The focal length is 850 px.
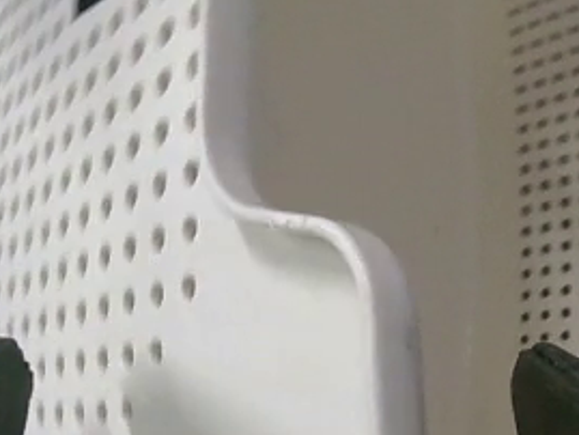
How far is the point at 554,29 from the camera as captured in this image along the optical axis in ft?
1.347

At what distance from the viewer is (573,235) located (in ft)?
1.249

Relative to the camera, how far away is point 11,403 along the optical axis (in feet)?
0.450

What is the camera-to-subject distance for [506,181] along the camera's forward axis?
1.352ft

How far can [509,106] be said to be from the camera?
0.420 m

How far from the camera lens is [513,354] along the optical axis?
39.0 centimetres

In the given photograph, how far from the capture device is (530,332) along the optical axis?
38.6cm

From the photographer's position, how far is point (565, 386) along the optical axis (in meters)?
0.120

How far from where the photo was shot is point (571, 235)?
38.2 cm

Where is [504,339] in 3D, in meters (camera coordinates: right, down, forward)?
(0.101, 0.057, 0.394)
